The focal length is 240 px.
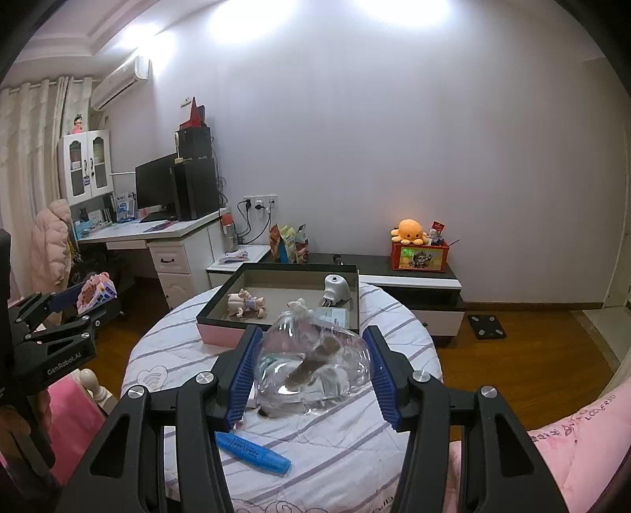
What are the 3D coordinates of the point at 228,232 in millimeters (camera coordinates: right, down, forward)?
(-556, -256, 1559)

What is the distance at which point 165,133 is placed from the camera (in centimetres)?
146.1

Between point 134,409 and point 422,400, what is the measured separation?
93 millimetres

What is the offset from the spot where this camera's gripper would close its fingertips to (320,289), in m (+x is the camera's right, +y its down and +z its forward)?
(0.022, 0.008, 0.438)

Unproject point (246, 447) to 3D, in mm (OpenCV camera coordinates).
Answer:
(-74, 204, 220)

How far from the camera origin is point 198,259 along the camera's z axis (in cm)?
132.5

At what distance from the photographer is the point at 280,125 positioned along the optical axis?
1.319 meters

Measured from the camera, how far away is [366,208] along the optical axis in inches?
56.71

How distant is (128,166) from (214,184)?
1166 millimetres

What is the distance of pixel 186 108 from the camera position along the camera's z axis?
1.125 metres

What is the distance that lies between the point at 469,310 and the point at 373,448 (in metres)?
1.712

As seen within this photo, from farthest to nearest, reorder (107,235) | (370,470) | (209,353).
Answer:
(107,235) → (209,353) → (370,470)

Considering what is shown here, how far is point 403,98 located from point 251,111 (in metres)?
0.956

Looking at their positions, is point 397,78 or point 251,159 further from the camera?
point 251,159

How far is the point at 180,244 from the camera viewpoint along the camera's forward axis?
118.3cm

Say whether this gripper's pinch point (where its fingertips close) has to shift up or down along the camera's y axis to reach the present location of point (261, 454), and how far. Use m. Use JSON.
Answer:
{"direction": "down", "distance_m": 0.169}

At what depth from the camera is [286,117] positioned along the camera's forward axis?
129.1 cm

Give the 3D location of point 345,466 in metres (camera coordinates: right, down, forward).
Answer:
(0.039, 0.217, 0.203)

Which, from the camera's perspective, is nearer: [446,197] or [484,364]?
[484,364]

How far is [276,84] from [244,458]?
1716 millimetres

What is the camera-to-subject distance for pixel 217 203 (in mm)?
1529

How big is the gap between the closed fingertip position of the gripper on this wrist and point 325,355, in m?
0.026

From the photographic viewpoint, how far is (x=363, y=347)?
0.352ft

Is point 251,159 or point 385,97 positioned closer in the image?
point 385,97

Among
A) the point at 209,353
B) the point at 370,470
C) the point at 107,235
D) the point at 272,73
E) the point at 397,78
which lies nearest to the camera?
the point at 370,470

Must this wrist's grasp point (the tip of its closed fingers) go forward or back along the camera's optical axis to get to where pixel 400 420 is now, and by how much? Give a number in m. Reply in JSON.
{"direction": "back", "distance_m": 0.066}

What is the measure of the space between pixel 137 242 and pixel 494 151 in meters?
2.344
